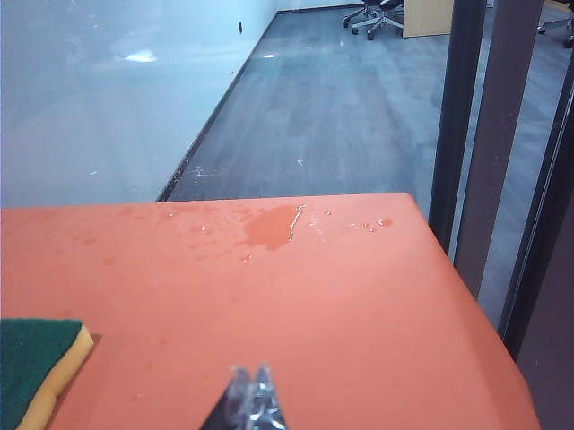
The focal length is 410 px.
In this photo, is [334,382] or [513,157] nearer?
[334,382]

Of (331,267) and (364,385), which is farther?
(331,267)

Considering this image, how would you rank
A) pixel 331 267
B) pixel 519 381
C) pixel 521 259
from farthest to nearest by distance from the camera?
pixel 521 259
pixel 331 267
pixel 519 381

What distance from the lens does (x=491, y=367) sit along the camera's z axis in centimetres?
29.1

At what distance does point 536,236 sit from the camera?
1.761ft

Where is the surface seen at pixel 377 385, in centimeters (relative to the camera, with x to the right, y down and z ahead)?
(5.9, 12.0, 28.6)

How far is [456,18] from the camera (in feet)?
1.522

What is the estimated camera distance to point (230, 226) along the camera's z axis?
47.0 centimetres

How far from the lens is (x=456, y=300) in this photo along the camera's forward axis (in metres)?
0.348

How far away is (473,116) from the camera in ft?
1.725

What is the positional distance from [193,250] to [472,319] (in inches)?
10.83

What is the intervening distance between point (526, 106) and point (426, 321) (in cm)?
28.8

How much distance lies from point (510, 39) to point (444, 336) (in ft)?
0.858

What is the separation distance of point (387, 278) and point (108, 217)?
0.344 meters

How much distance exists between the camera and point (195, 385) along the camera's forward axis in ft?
0.973

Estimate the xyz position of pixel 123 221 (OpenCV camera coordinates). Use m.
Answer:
(-0.204, 0.010, 0.494)

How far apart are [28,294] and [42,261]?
53 mm

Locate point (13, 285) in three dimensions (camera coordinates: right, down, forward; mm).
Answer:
(-277, 71, 407)

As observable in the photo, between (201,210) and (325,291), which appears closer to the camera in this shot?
(325,291)

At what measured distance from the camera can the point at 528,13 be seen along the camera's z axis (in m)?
0.345

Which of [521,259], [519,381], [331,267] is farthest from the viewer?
[521,259]

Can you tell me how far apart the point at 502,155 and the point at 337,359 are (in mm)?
268

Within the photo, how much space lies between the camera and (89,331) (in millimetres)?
349
